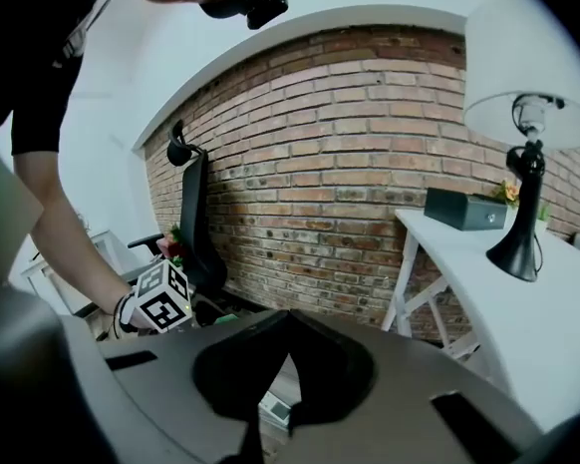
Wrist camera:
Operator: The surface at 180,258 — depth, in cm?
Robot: 73 cm
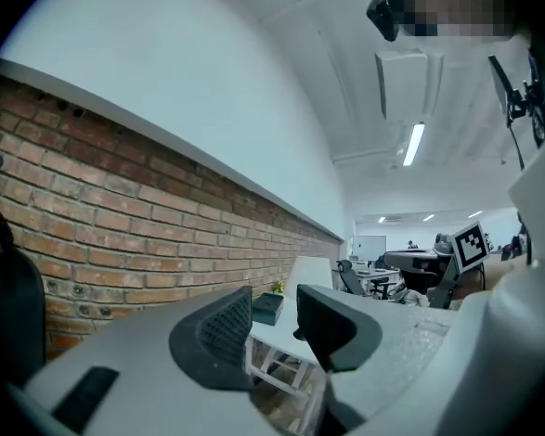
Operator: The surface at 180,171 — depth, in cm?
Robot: 50 cm
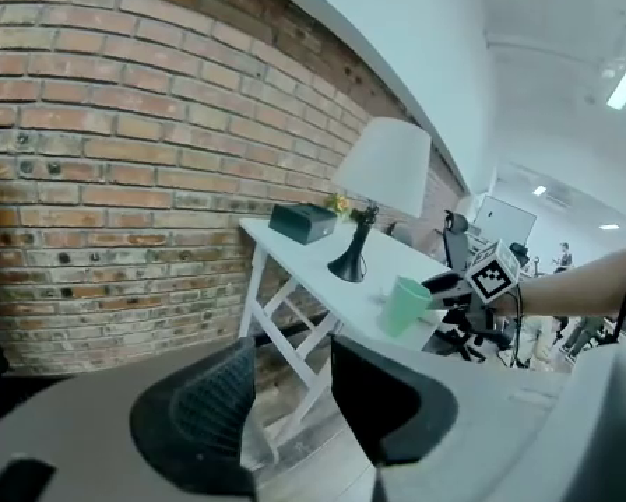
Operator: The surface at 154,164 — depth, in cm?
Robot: 43 cm
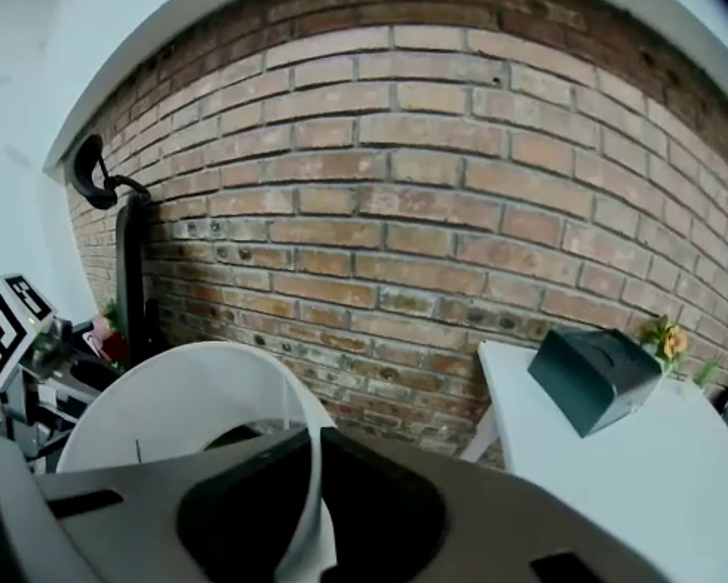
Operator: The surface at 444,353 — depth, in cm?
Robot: 46 cm
